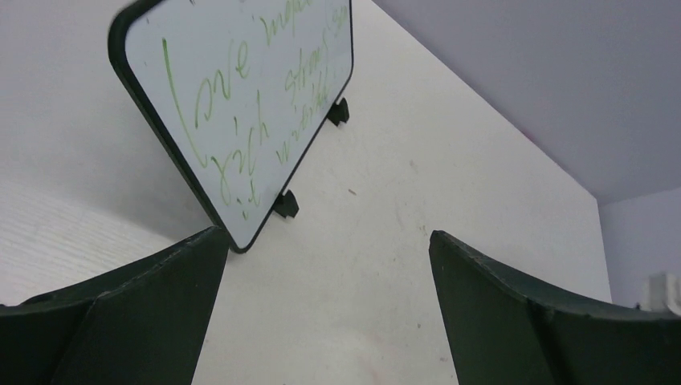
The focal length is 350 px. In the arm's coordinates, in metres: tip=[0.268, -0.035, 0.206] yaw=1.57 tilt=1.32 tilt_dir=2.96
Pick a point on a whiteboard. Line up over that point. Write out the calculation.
Whiteboard: pixel (233, 67)
Going straight down, the gripper lands at: (204, 284)
Gap right in the image ~ -0.034 m, after correcting for the viewing angle (in raw pixels, the point is right of the landing spot)
Gap up in the image ~ 0.123 m
Image right, in the arm's axes = (cos(yaw), sin(yaw)) = (cos(1.57), sin(1.57)) = (0.001, 1.000)
Image up, in the arm's axes = (-sin(yaw), cos(yaw)) = (-1.000, 0.001)
Move = gap right * image right + gap up * image up = -0.034 * (0.001, 1.000) + 0.123 * (-1.000, 0.001) = (-0.123, -0.034) m
Goal = tip + move = (0.268, -0.035) + (-0.123, -0.034) = (0.145, -0.069) m
Distance to move = sqrt((-0.123)**2 + (-0.034)**2) = 0.128 m
Lined up to begin with (within 0.02 m)? 0.128 >= 0.02, so no
